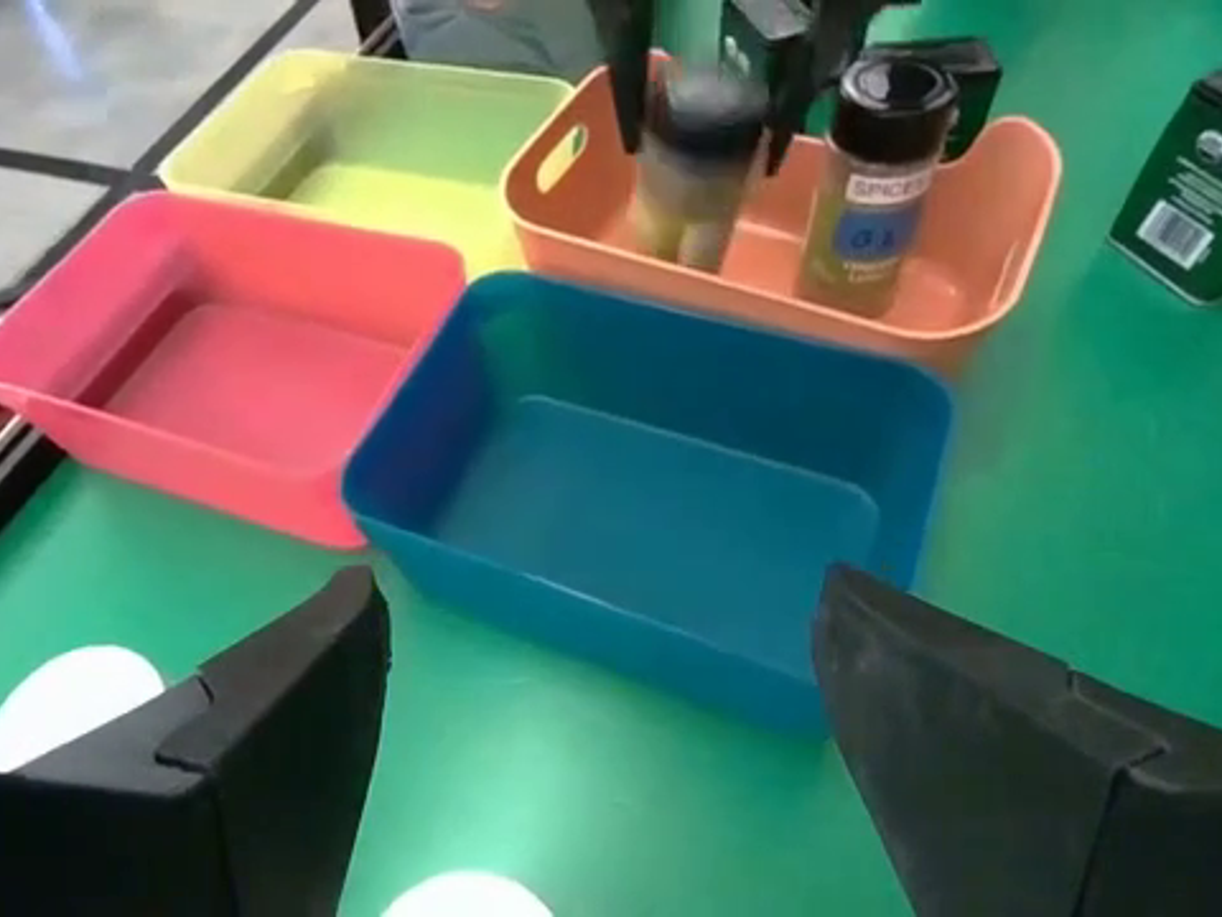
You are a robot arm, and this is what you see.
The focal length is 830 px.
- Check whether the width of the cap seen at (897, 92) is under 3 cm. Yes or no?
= no
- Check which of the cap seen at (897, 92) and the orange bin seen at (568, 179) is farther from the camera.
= orange bin
